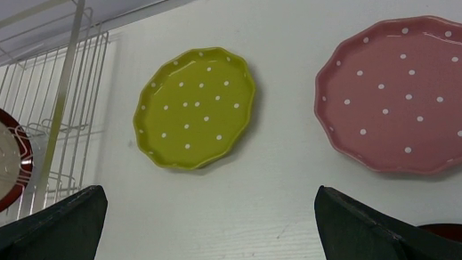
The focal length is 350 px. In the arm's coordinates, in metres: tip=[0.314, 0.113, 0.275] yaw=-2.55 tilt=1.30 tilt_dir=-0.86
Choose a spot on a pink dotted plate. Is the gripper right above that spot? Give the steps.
Pink dotted plate: pixel (405, 90)
Going straight down, the gripper lands at: (319, 258)
Gap right in the image ≈ 0.120 m
Gap up in the image ≈ 0.176 m
Image right, in the arm's axes = (cos(yaw), sin(yaw)) = (cos(-2.55), sin(-2.55)) = (-0.830, -0.558)
Image up, in the arm's axes = (-sin(yaw), cos(yaw)) = (0.558, -0.830)
Move = gap right × image right + gap up × image up = 0.120 × (-0.830, -0.558) + 0.176 × (0.558, -0.830) = (-0.001, -0.213) m
New position = tip + move = (0.314, 0.113) + (-0.001, -0.213) = (0.313, -0.100) m
Distance to move = √((-0.001)² + (-0.213)²) = 0.213 m
Lined up (within 0.02 m)? 0.213 ≥ 0.02, so no
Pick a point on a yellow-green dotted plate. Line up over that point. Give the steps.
Yellow-green dotted plate: pixel (191, 115)
Going straight down, the gripper lands at: (319, 258)
Gap right in the image ≈ -0.154 m
Gap up in the image ≈ 0.207 m
Image right, in the arm's axes = (cos(yaw), sin(yaw)) = (cos(-2.55), sin(-2.55)) = (-0.830, -0.558)
Image up, in the arm's axes = (-sin(yaw), cos(yaw)) = (0.558, -0.830)
Move = gap right × image right + gap up × image up = -0.154 × (-0.830, -0.558) + 0.207 × (0.558, -0.830) = (0.243, -0.086) m
New position = tip + move = (0.314, 0.113) + (0.243, -0.086) = (0.557, 0.027) m
Distance to move = √(0.243² + (-0.086)²) = 0.258 m
Already lined up (within 0.02 m)? 0.258 ≥ 0.02, so no
